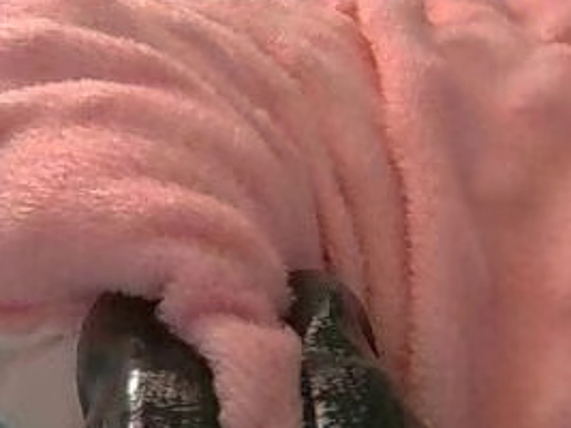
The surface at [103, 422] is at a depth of 2.6 inches.
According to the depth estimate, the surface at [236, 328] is 3.0 inches from the camera.
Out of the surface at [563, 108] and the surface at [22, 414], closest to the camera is the surface at [22, 414].
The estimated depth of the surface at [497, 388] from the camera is 4.1 inches.
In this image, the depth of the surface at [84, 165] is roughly 3.7 inches.
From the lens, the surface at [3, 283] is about 3.8 inches away.
